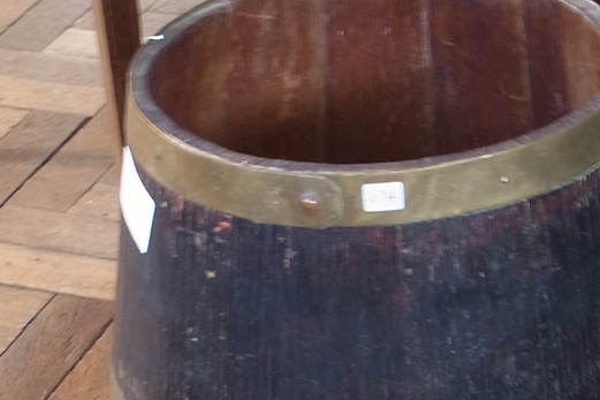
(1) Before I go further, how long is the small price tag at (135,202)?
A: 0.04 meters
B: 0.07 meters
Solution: B
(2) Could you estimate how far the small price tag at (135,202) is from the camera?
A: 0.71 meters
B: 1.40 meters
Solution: B
